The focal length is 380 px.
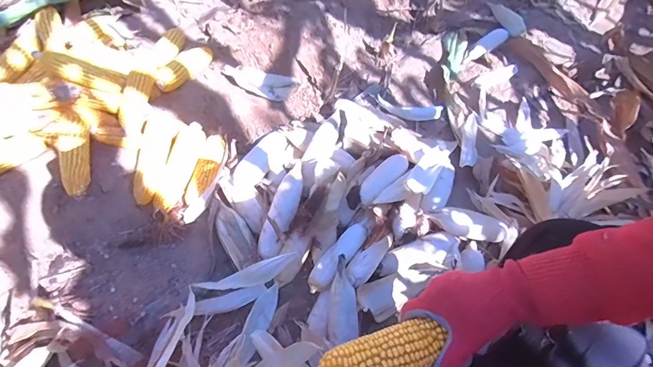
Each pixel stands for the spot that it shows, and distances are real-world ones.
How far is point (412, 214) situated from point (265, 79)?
53.9 cm

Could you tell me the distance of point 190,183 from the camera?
812 millimetres

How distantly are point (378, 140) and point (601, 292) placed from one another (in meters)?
0.643

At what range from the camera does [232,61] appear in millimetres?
1000

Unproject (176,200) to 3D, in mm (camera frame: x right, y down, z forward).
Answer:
(-328, 36, 821)

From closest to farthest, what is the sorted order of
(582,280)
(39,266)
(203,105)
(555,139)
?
(582,280)
(39,266)
(203,105)
(555,139)

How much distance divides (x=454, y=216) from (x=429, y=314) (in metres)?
0.470

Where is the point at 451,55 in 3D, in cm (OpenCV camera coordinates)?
(39.7, -40.7, 119.2)

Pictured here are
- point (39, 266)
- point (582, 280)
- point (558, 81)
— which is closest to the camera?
point (582, 280)

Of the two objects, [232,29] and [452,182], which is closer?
[452,182]

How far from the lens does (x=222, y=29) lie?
107.6 centimetres

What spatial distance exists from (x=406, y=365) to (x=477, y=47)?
3.722 ft

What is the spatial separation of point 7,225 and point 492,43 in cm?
136.5

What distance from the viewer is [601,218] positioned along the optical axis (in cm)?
84.2

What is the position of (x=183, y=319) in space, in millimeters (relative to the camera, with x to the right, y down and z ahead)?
(-256, 243, 674)

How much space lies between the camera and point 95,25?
970 mm

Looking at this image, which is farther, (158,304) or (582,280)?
(158,304)

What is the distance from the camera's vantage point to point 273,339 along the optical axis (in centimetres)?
67.5

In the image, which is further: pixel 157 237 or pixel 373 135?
pixel 373 135

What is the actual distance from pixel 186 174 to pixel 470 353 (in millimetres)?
670

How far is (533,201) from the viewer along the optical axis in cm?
85.9

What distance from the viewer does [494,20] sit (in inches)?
50.77

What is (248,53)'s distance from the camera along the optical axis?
1.044 m
